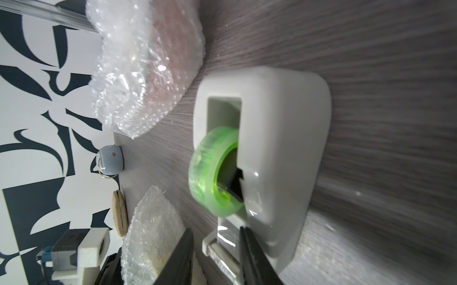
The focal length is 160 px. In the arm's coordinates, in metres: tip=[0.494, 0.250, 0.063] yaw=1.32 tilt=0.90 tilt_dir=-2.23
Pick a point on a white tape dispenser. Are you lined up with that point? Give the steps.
White tape dispenser: pixel (284, 123)
Where the gripper would land if lowered vertically: (230, 230)
Gap right in the image ≈ 0.034 m
Gap up in the image ≈ 0.062 m
Image right, in the arm's axes = (cos(yaw), sin(yaw)) = (cos(1.32), sin(1.32)) = (0.248, 0.969)
Image up, in the arm's axes = (-sin(yaw), cos(yaw)) = (-0.969, 0.248)
Move = gap right · image right + gap up · image up = 0.034 · (0.248, 0.969) + 0.062 · (-0.969, 0.248) = (-0.052, 0.048) m
Goal = tip + move = (0.494, 0.250) + (-0.052, 0.048) = (0.442, 0.298) m
Distance to move = √((-0.052)² + 0.048²) = 0.071 m
Lined up (within 0.02 m)? 0.071 ≥ 0.02, so no
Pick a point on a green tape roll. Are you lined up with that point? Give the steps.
Green tape roll: pixel (209, 168)
Where the gripper would land if lowered vertically: (230, 230)
Gap right in the image ≈ 0.008 m (as if seen from straight overhead; perspective puts the point's pixel left of the landing spot)
Gap up in the image ≈ 0.042 m
Image right, in the arm's axes = (cos(yaw), sin(yaw)) = (cos(1.32), sin(1.32)) = (0.248, 0.969)
Image up, in the arm's axes = (-sin(yaw), cos(yaw)) = (-0.969, 0.248)
Move = gap right · image right + gap up · image up = 0.008 · (0.248, 0.969) + 0.042 · (-0.969, 0.248) = (-0.039, 0.018) m
Goal = tip + move = (0.494, 0.250) + (-0.039, 0.018) = (0.455, 0.268) m
Distance to move = √((-0.039)² + 0.018²) = 0.043 m
Lined up (within 0.02 m)? 0.043 ≥ 0.02, so no
